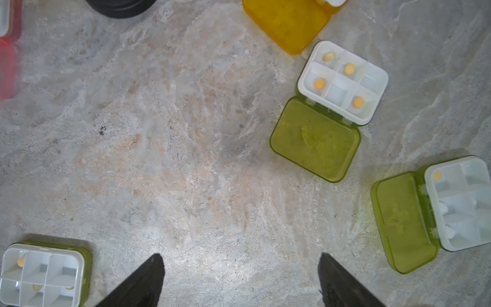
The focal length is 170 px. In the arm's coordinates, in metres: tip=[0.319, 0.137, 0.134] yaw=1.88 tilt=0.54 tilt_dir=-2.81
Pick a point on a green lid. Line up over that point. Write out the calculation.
Green lid: at (311, 139)
Going straight down, the gripper lands at: (240, 214)
Error right in the picture ≈ 0.089 m
Error up in the picture ≈ 0.089 m
Picture right, in the arm's axes = (cos(yaw), sin(yaw)) = (cos(1.88), sin(1.88)) = (-0.304, 0.953)
Picture up, in the arm's axes = (-sin(yaw), cos(yaw)) = (-0.953, -0.304)
Move = error right × picture right + error up × picture up = 0.089 × (-0.304, 0.953) + 0.089 × (-0.953, -0.304) = (-0.112, 0.058) m
Goal = tip + move = (0.319, 0.137) + (-0.112, 0.058) = (0.207, 0.195) m
Distance to move = √((-0.112)² + 0.058²) = 0.126 m
Lined up before the move (within 0.02 m)? 0.126 ≥ 0.02, so no
